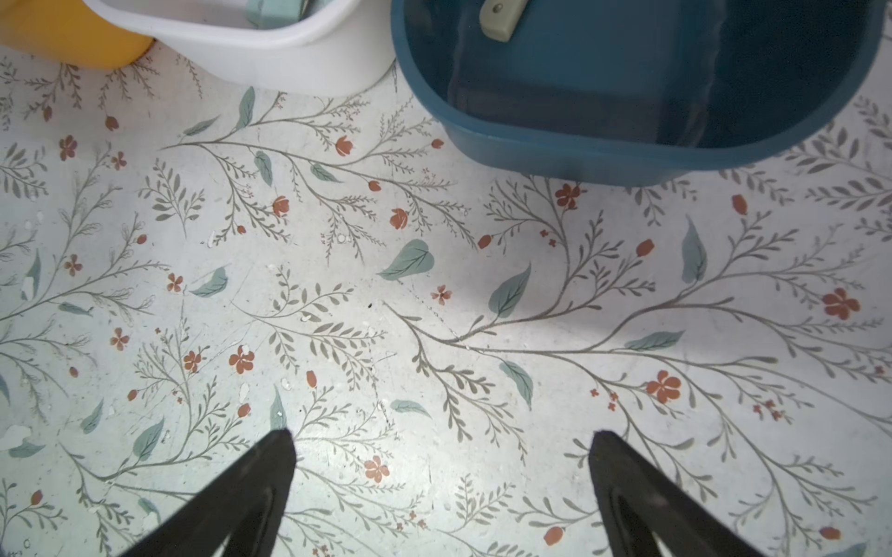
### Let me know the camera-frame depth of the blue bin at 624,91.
Approx. 6.7 inches.

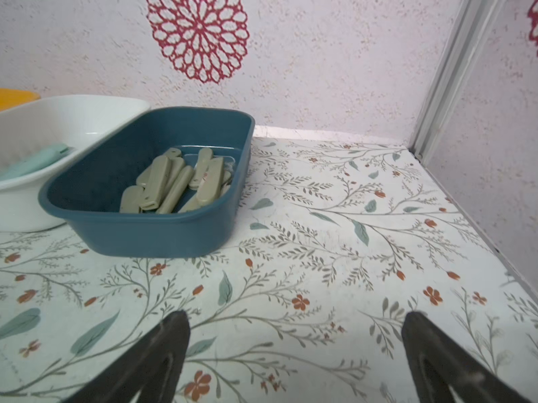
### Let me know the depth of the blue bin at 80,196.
Approx. 8.8 inches.

